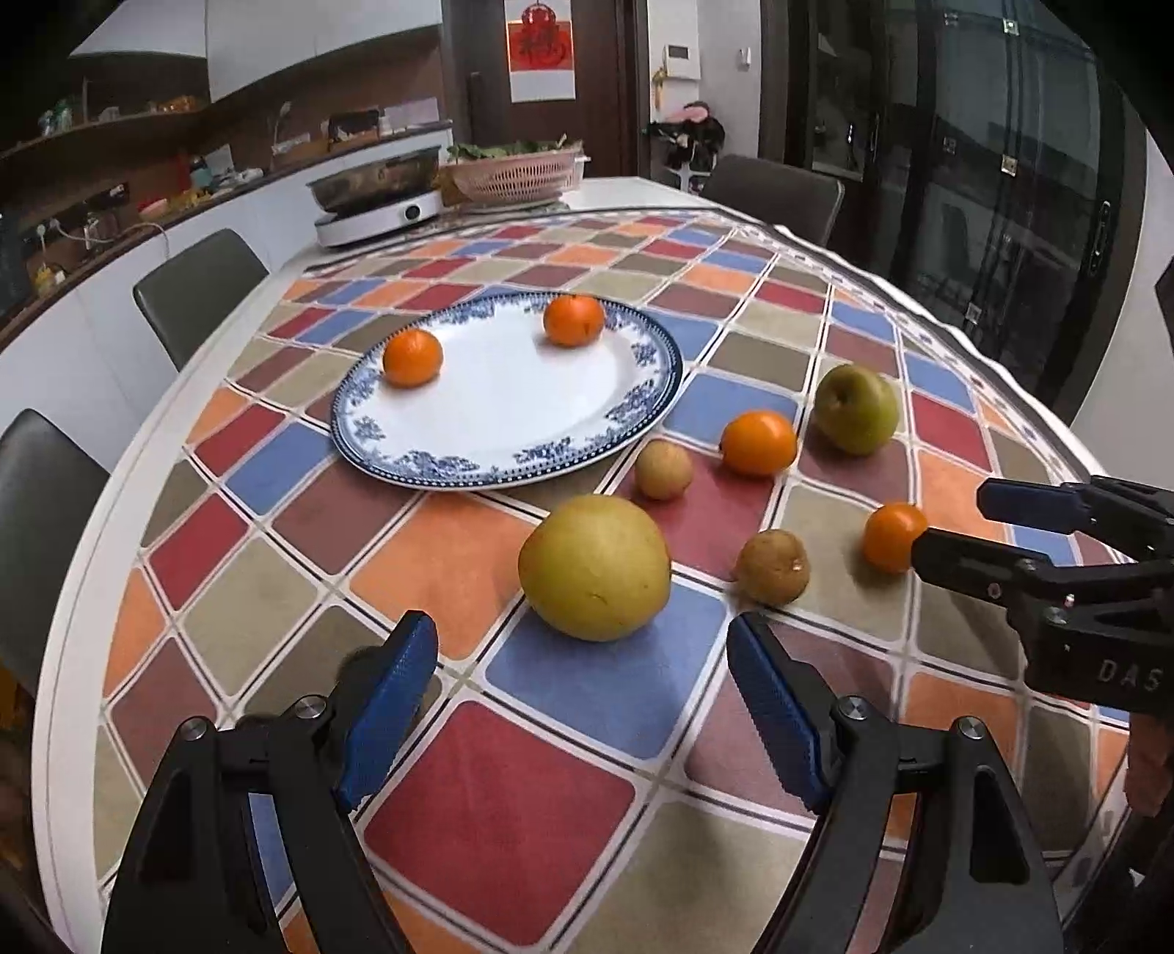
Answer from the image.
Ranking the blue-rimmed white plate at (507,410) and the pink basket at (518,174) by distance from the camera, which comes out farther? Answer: The pink basket.
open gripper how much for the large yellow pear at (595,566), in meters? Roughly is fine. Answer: 0.05 meters.
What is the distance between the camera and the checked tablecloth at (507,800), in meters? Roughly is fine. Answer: 0.12 meters.
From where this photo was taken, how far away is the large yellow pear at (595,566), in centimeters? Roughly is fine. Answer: 13 centimeters.
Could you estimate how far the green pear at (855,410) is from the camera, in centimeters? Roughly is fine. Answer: 19 centimeters.
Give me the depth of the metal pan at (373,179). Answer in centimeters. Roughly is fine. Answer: 55 centimeters.
